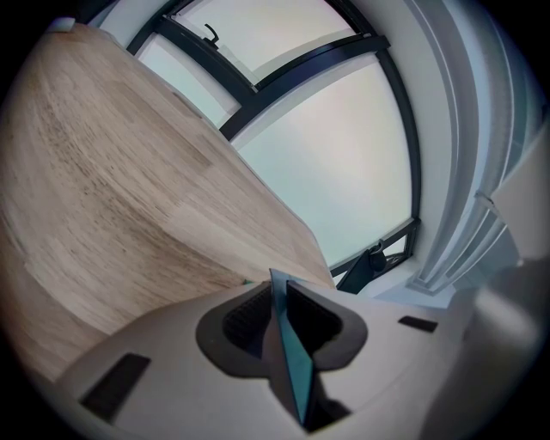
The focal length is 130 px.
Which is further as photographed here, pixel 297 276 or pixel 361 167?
pixel 361 167

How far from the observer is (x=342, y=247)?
1.207 m

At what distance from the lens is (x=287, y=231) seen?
0.321 meters

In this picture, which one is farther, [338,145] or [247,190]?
[338,145]

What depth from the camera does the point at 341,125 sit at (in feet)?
1.986

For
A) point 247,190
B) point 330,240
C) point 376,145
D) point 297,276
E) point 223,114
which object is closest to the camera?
point 297,276

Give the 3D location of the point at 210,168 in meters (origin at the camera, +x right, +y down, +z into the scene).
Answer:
(-0.105, -0.085, 0.189)

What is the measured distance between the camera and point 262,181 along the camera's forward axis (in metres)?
0.385

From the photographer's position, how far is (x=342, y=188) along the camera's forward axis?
2.761 ft

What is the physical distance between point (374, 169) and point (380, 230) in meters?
0.693

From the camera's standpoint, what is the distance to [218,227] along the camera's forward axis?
5.48 inches

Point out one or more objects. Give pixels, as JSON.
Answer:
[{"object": "thin teal cover", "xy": [288, 345]}]

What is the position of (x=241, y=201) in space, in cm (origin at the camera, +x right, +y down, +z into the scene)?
(-5.8, -3.2, 21.6)

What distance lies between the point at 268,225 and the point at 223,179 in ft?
0.388

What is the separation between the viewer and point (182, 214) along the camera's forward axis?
0.107 m

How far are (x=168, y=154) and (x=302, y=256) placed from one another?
1.067ft

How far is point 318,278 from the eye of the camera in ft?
1.026

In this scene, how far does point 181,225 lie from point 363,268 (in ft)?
3.265
